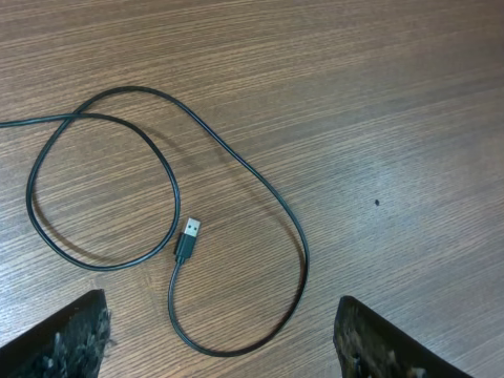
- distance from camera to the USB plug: 25 cm.
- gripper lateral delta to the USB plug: Left 3 cm.
